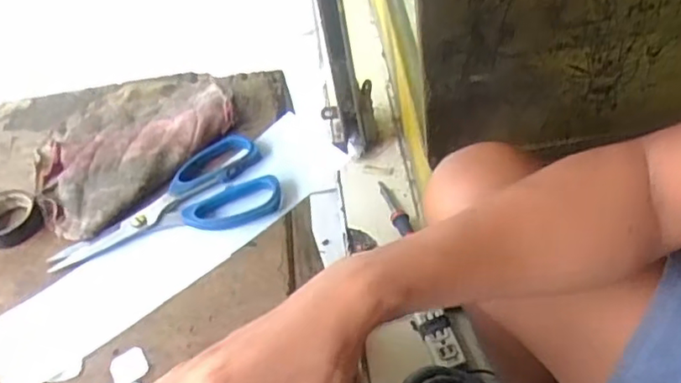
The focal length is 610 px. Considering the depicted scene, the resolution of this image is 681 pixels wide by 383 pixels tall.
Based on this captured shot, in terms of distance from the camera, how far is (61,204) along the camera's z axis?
52.0 cm

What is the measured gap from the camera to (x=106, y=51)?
6.160ft

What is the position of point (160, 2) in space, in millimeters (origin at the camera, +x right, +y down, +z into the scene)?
(-472, -502, 1725)

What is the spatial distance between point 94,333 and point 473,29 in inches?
15.66

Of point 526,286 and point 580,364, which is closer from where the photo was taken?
point 526,286

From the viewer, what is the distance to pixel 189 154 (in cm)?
52.9

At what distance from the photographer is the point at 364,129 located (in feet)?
3.943

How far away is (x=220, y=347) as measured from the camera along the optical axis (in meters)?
0.336

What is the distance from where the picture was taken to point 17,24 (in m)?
1.832

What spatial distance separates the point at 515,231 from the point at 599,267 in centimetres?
6.3

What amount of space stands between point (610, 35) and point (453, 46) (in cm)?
15.5

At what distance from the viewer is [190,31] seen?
183.1 centimetres

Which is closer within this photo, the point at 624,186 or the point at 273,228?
the point at 624,186

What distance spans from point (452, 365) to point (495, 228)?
546 millimetres

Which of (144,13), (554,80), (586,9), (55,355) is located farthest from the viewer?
(144,13)

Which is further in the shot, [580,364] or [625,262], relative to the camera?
[580,364]

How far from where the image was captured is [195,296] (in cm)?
44.7

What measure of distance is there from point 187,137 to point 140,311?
0.520 feet

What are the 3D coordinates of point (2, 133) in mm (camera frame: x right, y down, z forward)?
(-311, -52, 607)

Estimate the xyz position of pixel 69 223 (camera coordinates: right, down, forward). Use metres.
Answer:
(-0.210, 0.027, 0.503)

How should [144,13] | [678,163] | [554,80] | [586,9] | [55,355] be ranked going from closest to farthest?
[678,163], [55,355], [586,9], [554,80], [144,13]

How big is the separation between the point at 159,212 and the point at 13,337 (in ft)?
0.427

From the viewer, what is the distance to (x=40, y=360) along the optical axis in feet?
1.404
